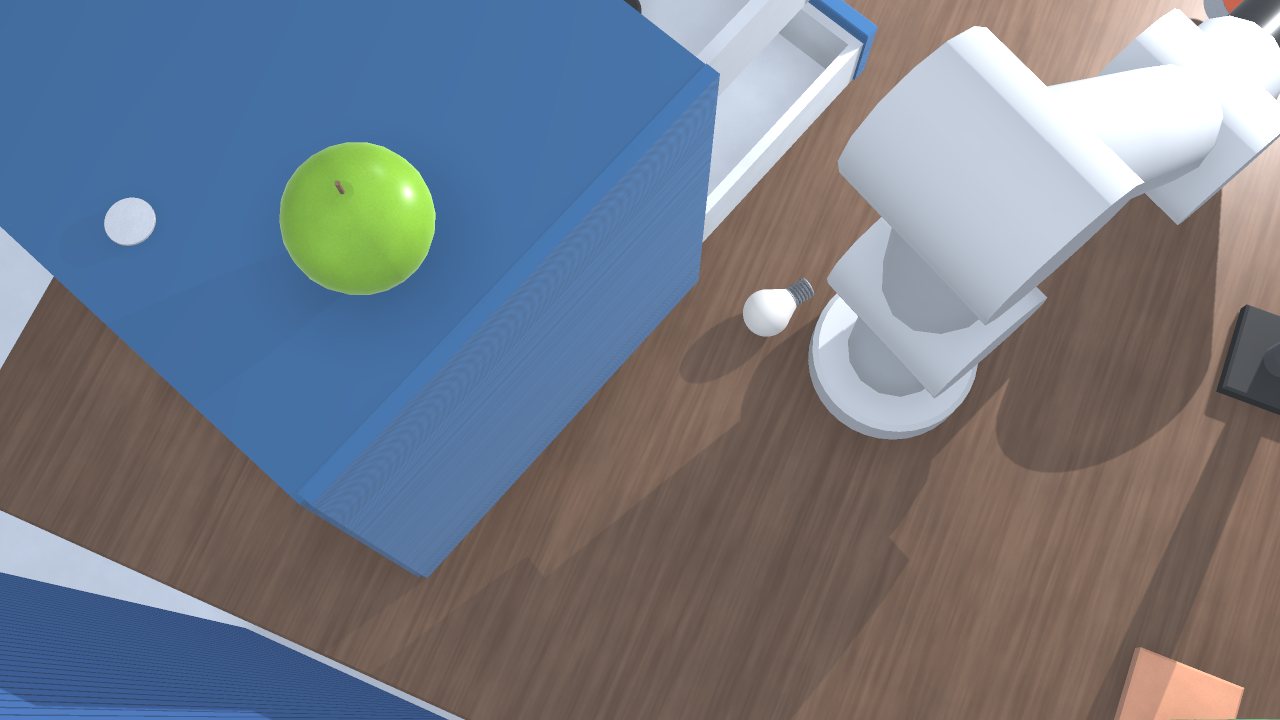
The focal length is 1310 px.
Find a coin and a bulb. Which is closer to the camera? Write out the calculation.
Coin: at (130, 221), depth ≈ 66.4 cm
Bulb: at (774, 307), depth ≈ 96.4 cm
Comparison: 66.4 < 96.4
Answer: coin
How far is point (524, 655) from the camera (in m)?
0.933
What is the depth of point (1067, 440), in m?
0.971
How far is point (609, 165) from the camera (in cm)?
67.1
